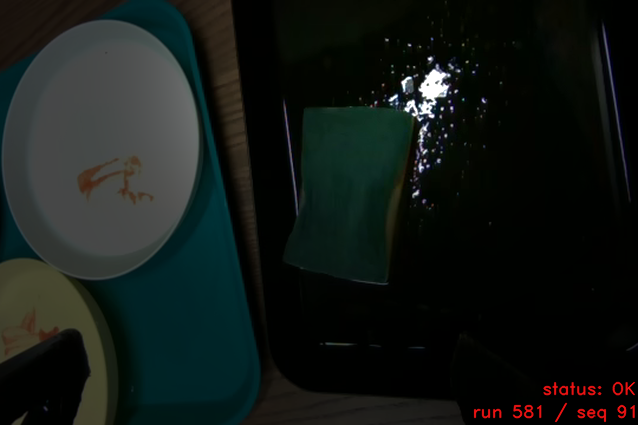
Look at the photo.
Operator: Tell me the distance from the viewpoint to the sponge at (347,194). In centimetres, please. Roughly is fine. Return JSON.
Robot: {"value_cm": 20}
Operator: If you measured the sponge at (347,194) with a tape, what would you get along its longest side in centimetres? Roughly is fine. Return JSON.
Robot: {"value_cm": 9}
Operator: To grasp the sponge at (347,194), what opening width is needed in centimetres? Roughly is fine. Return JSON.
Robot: {"value_cm": 5}
